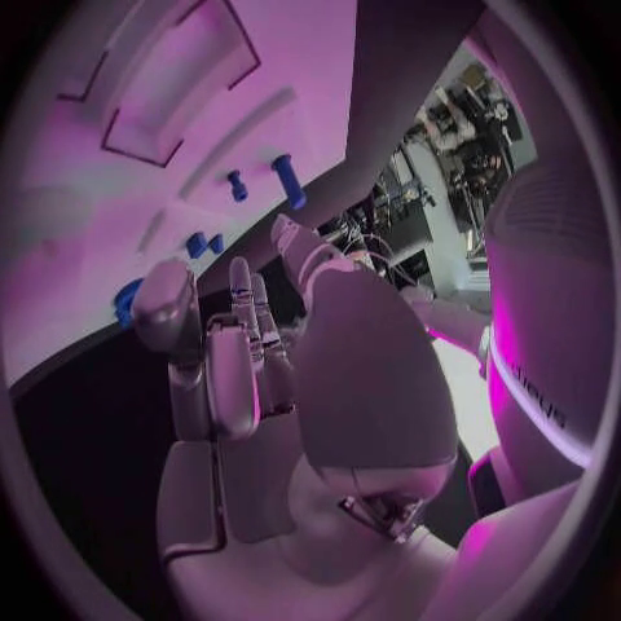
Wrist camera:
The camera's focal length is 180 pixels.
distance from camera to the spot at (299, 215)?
approximately 14.7 inches
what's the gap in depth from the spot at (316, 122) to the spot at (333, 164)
approximately 4.0 inches
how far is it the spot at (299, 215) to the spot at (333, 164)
approximately 6.2 inches
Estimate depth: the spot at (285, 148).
approximately 5.4 inches
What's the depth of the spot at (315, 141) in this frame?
approximately 6.0 inches
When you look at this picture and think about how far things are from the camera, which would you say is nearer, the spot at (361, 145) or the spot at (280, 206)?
the spot at (361, 145)
